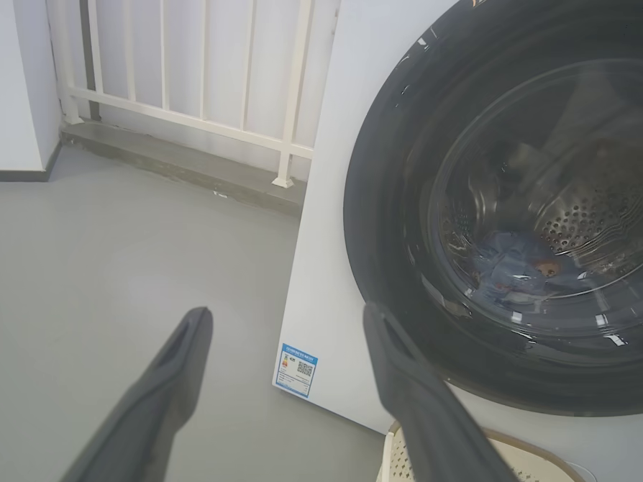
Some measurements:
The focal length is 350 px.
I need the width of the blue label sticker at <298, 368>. ~6.5 cm
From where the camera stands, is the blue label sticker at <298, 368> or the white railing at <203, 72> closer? the blue label sticker
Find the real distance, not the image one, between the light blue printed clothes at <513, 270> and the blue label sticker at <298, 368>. ~36.6 cm
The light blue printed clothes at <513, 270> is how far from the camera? ~47.4 cm
